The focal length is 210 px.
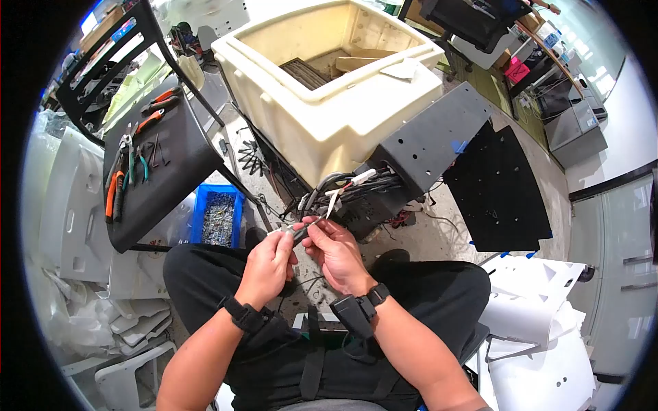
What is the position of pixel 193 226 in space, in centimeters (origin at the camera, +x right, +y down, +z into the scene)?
(-58.0, 3.9, 66.6)

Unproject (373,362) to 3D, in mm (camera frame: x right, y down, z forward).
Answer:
(52, 257, 307)

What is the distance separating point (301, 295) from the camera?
0.751 metres

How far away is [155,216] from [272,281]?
35.4cm

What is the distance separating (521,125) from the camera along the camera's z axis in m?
1.190

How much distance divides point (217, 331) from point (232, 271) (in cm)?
17.2

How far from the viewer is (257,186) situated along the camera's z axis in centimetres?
80.8

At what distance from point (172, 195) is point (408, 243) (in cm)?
82.8

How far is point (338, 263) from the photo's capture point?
29.6cm

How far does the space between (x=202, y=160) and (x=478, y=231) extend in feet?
2.393

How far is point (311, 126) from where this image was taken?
239 mm

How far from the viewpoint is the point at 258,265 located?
0.854 ft

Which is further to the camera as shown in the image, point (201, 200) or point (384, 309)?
point (201, 200)

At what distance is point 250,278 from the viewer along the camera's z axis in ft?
0.835

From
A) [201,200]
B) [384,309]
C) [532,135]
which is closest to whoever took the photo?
[384,309]

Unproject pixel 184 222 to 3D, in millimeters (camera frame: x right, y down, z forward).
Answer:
(-608, 22, 640)

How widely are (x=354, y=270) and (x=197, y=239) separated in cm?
71.1

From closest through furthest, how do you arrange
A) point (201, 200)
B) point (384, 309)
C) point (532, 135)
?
1. point (384, 309)
2. point (201, 200)
3. point (532, 135)

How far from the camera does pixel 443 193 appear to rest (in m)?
0.911

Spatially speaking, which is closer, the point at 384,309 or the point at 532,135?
the point at 384,309

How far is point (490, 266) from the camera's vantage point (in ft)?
2.670

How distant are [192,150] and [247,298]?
1.096 ft
